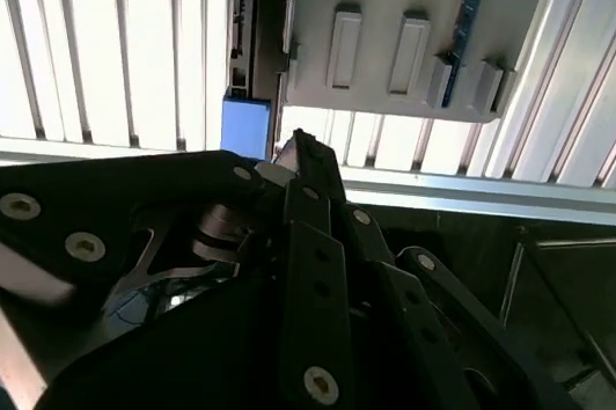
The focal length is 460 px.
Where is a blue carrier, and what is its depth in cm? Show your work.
Pixel: (244, 122)
Endpoints: (221, 126), (270, 129)
Span in pixels = √((270 − 221)² + (129 − 126)²) = 49 px
Physical span ≈ 2.2 cm
Depth = focal length × physical span / span in pixels = 460 × 2.2 / 49 = 20.7 cm
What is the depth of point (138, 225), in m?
0.092
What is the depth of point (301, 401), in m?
0.061
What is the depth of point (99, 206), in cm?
8.3
